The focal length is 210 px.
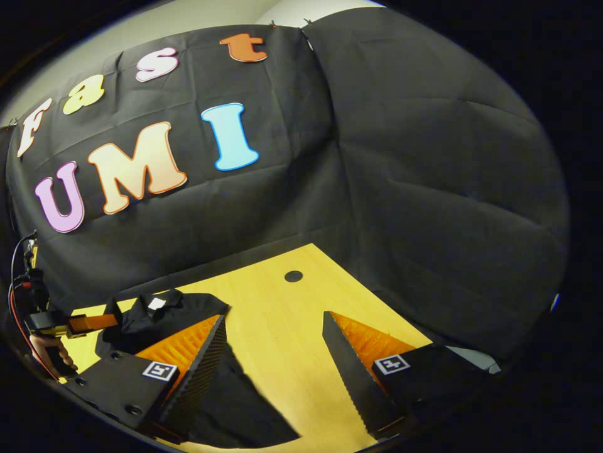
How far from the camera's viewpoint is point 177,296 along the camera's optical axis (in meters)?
0.499

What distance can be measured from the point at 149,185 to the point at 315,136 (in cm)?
69.0

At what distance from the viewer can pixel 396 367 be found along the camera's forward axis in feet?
0.207

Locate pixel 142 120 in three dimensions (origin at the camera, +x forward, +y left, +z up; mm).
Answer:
(494, 539, 470)

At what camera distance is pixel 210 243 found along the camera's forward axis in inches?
29.53

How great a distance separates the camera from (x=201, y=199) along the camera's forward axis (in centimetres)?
68.6

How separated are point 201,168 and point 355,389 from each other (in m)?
0.774

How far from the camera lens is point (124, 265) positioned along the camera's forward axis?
58.5 cm

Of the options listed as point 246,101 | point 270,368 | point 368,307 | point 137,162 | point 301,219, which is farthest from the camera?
point 301,219

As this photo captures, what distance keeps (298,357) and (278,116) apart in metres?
0.869

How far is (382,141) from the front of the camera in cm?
66.9

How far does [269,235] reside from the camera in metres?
0.864

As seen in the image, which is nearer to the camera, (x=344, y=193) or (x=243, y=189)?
(x=243, y=189)

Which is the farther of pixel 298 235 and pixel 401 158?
pixel 298 235

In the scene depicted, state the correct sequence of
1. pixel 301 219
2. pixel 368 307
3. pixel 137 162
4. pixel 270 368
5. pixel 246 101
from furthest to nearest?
pixel 301 219
pixel 246 101
pixel 137 162
pixel 368 307
pixel 270 368

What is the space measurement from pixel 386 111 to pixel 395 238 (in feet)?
1.864

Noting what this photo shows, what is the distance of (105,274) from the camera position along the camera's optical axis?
54.2 centimetres

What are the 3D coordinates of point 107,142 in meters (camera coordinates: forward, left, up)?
(0.440, 0.674, 0.389)

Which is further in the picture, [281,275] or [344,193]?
[344,193]

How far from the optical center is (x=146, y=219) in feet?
1.970

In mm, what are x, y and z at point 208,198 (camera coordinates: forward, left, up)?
(698, 334, 124)

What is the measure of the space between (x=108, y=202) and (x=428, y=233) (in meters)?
1.179

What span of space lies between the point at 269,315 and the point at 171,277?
1.769 feet
